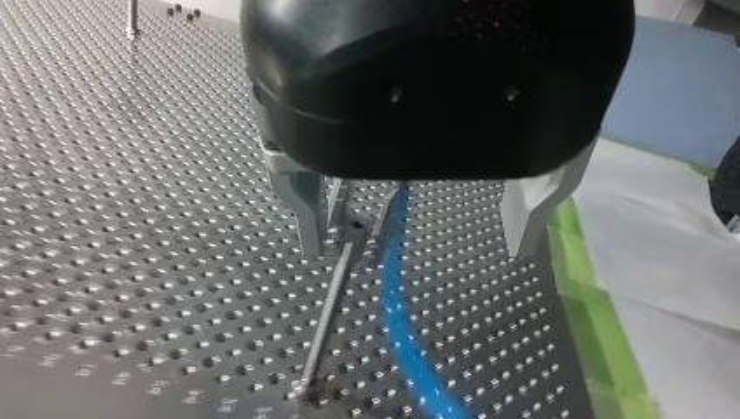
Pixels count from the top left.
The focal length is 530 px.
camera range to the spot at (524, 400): 35.6cm
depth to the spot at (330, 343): 35.4cm
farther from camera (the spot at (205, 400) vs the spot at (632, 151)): The spot at (632, 151)
